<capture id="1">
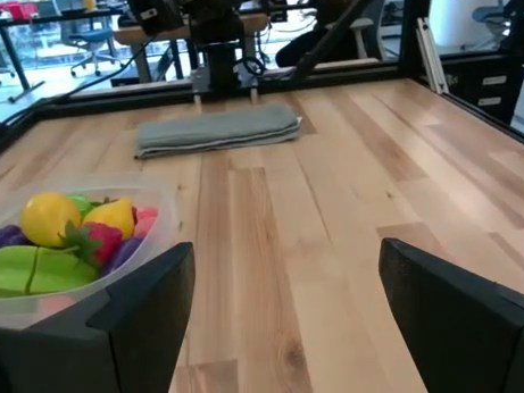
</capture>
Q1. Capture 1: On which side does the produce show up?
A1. Left.

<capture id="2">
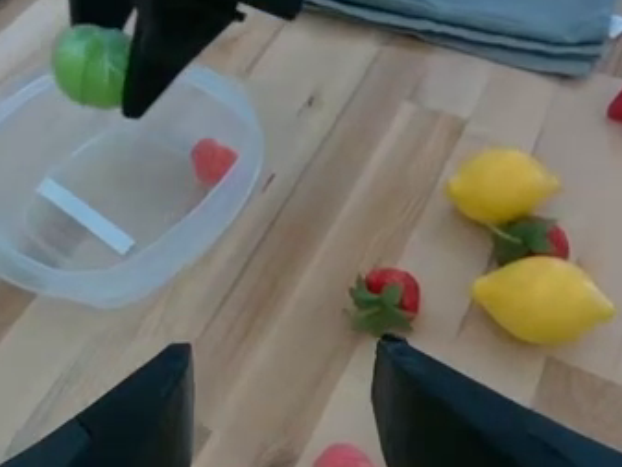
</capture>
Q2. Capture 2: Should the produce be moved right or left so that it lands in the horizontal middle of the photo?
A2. Left.

